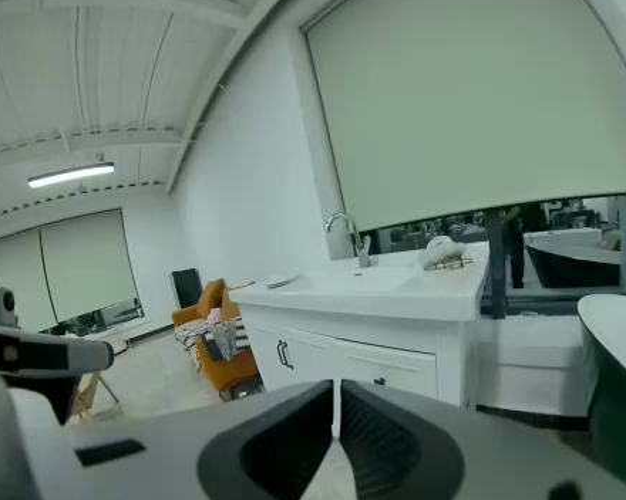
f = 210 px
What distance separates the spot at [354, 105] from the camera?
=> 113.9 centimeters.
How much distance separates the camera from the spot at [225, 414]?
=> 6.0 centimeters.
depth of the spot at [481, 394]
=> 65.1 centimeters.
Let me check the distance from the spot at [198, 213] to the spot at [329, 174].
=> 241.4 centimeters.
From the camera, how far is the spot at [329, 174]?
=> 129.1 centimeters.
I'd like the distance from the camera to the spot at [364, 127].
=> 111.9 centimeters.
